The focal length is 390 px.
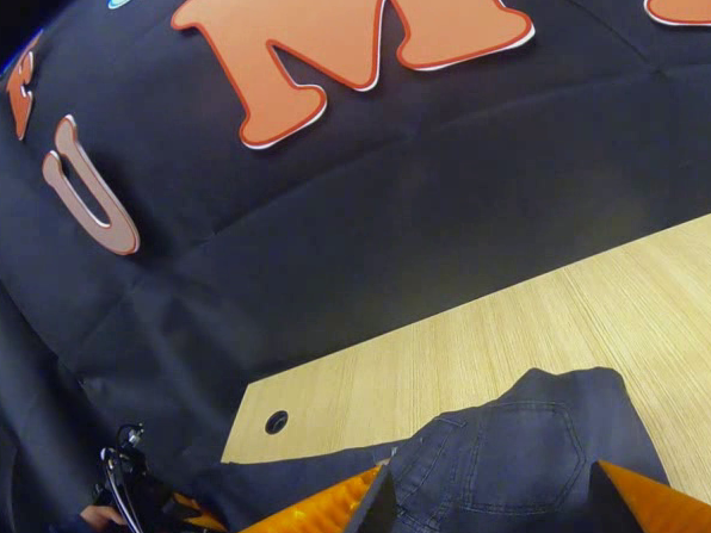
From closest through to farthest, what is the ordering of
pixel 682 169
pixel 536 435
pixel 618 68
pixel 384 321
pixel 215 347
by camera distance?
pixel 536 435 < pixel 618 68 < pixel 682 169 < pixel 384 321 < pixel 215 347

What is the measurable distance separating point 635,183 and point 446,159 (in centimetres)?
27.7

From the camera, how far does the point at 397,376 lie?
56.4 cm

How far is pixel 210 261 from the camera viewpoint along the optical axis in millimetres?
624

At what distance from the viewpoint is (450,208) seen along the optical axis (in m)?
0.503

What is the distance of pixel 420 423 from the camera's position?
1.482 ft

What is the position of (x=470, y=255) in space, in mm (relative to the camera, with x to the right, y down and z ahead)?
(170, -20, 553)

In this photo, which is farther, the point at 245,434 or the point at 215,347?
the point at 215,347

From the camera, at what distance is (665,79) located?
0.318m

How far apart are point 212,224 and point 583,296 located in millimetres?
571

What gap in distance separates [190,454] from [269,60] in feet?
3.361

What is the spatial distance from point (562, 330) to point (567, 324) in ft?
0.046

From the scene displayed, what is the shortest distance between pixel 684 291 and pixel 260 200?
1.968ft

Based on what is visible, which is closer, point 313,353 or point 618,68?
point 618,68

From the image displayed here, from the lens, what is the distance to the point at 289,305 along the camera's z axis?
26.10 inches

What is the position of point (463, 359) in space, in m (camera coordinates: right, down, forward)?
(0.150, 0.150, 0.511)

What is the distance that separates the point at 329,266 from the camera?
0.596m

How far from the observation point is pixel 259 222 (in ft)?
1.822

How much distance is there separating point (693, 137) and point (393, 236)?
0.475 m

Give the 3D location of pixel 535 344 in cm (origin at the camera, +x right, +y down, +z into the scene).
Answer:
(23.5, 11.6, 45.5)

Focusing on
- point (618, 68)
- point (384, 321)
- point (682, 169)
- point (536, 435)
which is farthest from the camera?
point (384, 321)

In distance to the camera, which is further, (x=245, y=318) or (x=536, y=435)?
(x=245, y=318)

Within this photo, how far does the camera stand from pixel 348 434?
0.512 metres
